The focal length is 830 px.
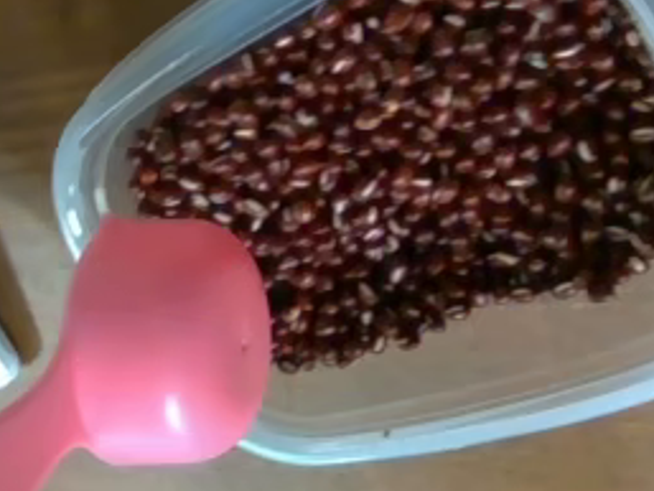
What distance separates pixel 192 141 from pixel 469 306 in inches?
3.41

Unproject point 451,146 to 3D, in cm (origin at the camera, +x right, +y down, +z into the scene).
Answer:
(3.1, -2.5, 20.5)

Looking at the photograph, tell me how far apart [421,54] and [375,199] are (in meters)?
0.041

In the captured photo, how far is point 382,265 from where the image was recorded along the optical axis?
0.229 m

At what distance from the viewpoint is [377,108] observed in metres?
0.201

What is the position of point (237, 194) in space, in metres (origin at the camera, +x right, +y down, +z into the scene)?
(-0.024, -0.014, 0.220)

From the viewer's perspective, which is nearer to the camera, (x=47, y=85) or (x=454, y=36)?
(x=454, y=36)

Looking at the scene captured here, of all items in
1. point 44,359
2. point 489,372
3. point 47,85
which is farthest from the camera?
point 44,359

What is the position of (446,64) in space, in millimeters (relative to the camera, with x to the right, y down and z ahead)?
(29, -43, 196)

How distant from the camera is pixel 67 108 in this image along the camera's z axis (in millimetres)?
293

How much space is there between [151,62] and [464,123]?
2.99 inches

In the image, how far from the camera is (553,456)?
292 mm

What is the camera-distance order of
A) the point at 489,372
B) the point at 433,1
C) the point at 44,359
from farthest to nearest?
the point at 44,359
the point at 489,372
the point at 433,1

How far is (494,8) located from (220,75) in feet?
0.221

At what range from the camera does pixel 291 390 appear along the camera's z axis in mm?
241

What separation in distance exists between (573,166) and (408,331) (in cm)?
6.4

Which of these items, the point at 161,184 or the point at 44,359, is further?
the point at 44,359

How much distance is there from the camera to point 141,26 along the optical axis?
10.41 inches

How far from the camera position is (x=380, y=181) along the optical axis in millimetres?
214

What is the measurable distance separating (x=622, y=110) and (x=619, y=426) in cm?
12.6

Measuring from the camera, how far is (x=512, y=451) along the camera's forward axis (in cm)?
29.8

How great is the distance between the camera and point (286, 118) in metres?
0.204
